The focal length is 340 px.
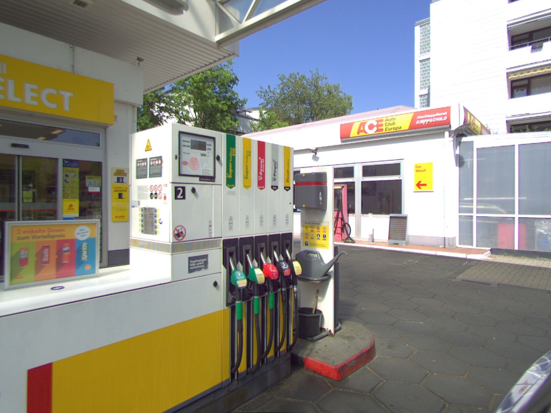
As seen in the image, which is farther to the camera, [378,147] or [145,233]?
[378,147]

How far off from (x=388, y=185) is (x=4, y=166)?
15.4 metres

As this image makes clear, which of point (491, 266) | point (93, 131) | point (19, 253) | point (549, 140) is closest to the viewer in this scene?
point (19, 253)

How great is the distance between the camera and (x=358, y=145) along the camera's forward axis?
12933 mm

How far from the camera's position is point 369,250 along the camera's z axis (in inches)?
420

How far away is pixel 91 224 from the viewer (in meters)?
1.93

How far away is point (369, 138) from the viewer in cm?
1248

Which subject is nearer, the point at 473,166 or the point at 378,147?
the point at 473,166

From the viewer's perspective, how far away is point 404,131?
11663mm

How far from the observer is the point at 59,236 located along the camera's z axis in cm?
183

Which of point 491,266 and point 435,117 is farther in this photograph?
point 435,117

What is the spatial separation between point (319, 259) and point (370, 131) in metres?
5.53

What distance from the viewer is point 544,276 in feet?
24.1

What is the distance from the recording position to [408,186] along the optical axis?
11783mm

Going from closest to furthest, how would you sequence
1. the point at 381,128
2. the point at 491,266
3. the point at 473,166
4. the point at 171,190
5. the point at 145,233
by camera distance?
1. the point at 171,190
2. the point at 145,233
3. the point at 491,266
4. the point at 473,166
5. the point at 381,128

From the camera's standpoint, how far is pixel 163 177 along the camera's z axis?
2127 millimetres

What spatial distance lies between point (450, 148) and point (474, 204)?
184cm

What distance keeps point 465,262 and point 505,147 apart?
4017mm

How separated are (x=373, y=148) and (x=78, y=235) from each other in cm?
1180

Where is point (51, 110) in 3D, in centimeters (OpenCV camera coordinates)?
(-398, -164, 589)

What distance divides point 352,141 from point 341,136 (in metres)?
0.45

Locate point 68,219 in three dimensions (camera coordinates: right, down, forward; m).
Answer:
(-1.12, 0.07, 1.79)

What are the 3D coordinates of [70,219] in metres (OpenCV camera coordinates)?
(-1.11, 0.07, 1.81)
